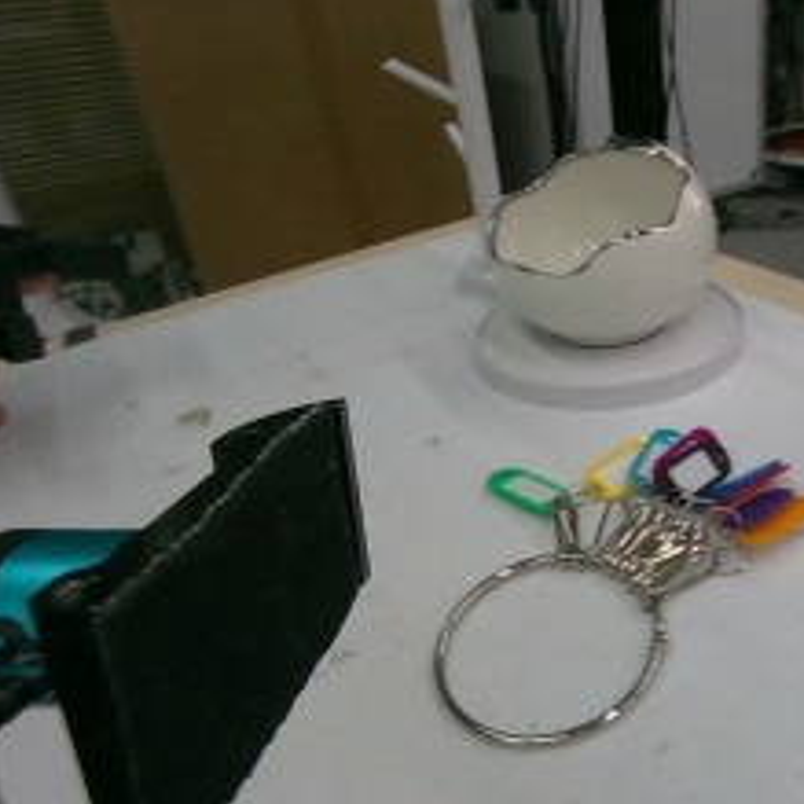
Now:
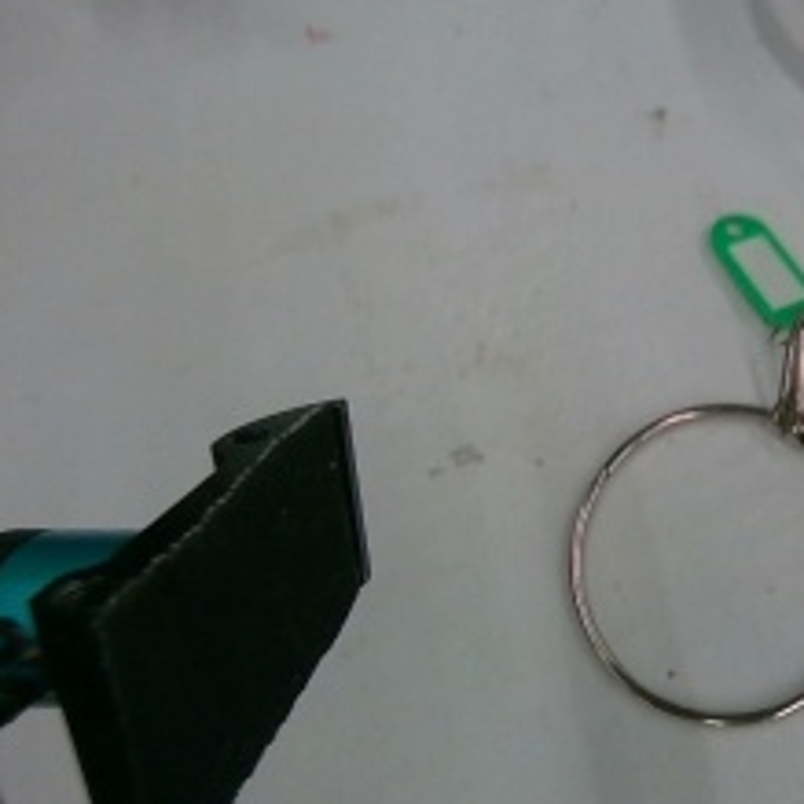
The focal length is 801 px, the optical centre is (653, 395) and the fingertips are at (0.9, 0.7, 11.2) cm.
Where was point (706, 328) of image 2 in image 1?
[499, 532]
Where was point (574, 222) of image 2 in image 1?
[390, 508]
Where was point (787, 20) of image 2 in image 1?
[504, 368]
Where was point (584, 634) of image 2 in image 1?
[465, 723]
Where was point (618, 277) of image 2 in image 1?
[430, 526]
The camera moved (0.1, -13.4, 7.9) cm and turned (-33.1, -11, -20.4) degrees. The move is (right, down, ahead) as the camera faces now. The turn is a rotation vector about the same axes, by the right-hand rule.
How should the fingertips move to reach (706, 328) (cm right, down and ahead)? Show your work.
In image 1: (499, 532)
Lens distortion: small
Without the rotation = (499, 532) rotated by (33.1, 11, 20.4) degrees = (697, 19)
Shift in y = 19 - 328 = -309 px
Pixels from centre = 19 - 395 = -376 px
Depth = (focal length * move down - pixels from centre * move ahead) / shift = (801 * (-13.4) - (-376) * 7.9) / (-309) = (-10733.4 - (-2970.4)) / (-309) = -7763 / (-309) = 25.1 cm
Right of the camera = (x - centre x) * depth / focal length = (706 - 653) * 25.1 / 801 = 1.7 cm
Down from the camera = (y - centre y) * depth / focal length = (328 - 395) * 25.1 / 801 = -2.1 cm
From the fingertips = (right, down, depth) - fingertips = (1.7, -2.1, 25.1) - (0.9, 0.7, 11.2) = (0.8, -2.8, 13.9) cm
Between the fingers? no
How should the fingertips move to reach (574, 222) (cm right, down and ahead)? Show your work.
In image 1: (390, 508)
Lens distortion: small
Without the rotation = (390, 508) rotated by (33.1, 11, 20.4) degrees = (596, -48)
Shift in y = -48 - 222 = -270 px
Pixels from centre = -48 - 395 = -443 px
Depth = (focal length * move down - pixels from centre * move ahead) / shift = (801 * (-13.4) - (-443) * 7.9) / (-270) = (-10733.4 - (-3499.7)) / (-270) = -7233.7 / (-270) = 26.8 cm
Right of the camera = (x - centre x) * depth / focal length = (574 - 653) * 26.8 / 801 = -2.6 cm
Down from the camera = (y - centre y) * depth / focal length = (222 - 395) * 26.8 / 801 = -5.8 cm
From the fingertips = (right, down, depth) - fingertips = (-2.6, -5.8, 26.8) - (0.9, 0.7, 11.2) = (-3.5, -6.5, 15.6) cm
Between the fingers? no
